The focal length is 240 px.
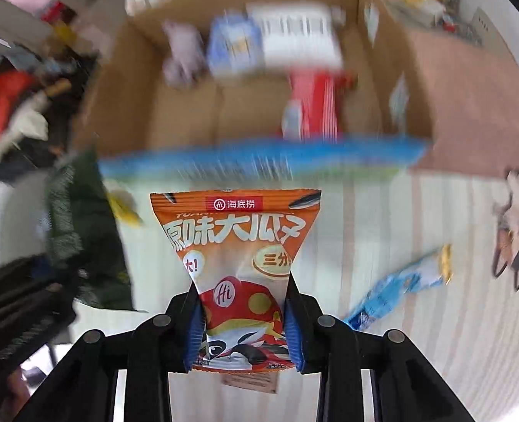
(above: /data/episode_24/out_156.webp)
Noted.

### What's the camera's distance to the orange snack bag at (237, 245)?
Relative to the camera, the orange snack bag at (237, 245) sits at a depth of 9.2 cm.

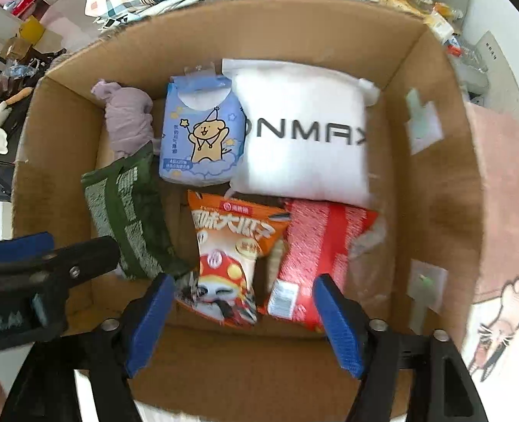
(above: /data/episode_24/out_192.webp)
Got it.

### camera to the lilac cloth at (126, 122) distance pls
Looking through the camera, the lilac cloth at (126, 122) is about 17.1 cm away.

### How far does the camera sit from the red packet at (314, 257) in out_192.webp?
The range from the camera to the red packet at (314, 257) in out_192.webp is 15.0 cm.

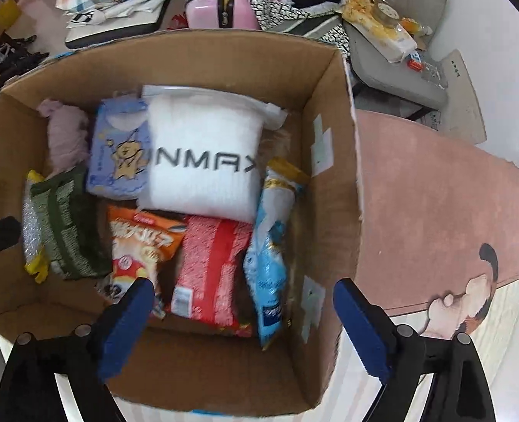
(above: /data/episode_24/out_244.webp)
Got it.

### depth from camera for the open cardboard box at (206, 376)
The depth of the open cardboard box at (206, 376) is 14.3 cm.

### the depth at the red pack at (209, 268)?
The z-distance from the camera to the red pack at (209, 268) is 17.4 cm.

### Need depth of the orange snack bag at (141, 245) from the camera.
By my estimate, the orange snack bag at (141, 245) is 17.2 cm from the camera.

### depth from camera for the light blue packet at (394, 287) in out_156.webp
The light blue packet at (394, 287) in out_156.webp is at a depth of 19.1 cm.

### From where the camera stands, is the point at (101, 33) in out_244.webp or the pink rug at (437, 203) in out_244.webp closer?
Of the point at (101, 33) in out_244.webp and the pink rug at (437, 203) in out_244.webp, nearest the camera position is the pink rug at (437, 203) in out_244.webp.

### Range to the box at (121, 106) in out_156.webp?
From where the picture was taken, the box at (121, 106) in out_156.webp is about 22.1 cm away.

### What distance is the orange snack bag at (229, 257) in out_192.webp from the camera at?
The orange snack bag at (229, 257) in out_192.webp is at a depth of 15.6 cm.

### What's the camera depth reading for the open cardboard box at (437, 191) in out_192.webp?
Along the camera's viewing axis, the open cardboard box at (437, 191) in out_192.webp is 12.4 cm out.

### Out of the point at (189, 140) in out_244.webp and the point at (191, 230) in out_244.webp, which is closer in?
Of the point at (189, 140) in out_244.webp and the point at (191, 230) in out_244.webp, nearest the camera position is the point at (189, 140) in out_244.webp.

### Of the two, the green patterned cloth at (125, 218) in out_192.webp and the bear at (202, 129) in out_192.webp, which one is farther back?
Between the green patterned cloth at (125, 218) in out_192.webp and the bear at (202, 129) in out_192.webp, the more distant from the lens is the bear.

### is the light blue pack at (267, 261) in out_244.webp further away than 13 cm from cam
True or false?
true

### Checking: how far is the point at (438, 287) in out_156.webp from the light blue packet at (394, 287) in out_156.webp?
The estimated distance from the light blue packet at (394, 287) in out_156.webp to the point at (438, 287) in out_156.webp is 5.3 cm.

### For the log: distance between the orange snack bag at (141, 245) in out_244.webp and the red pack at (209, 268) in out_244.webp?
The 3D distance between the orange snack bag at (141, 245) in out_244.webp and the red pack at (209, 268) in out_244.webp comes to 6.0 cm.

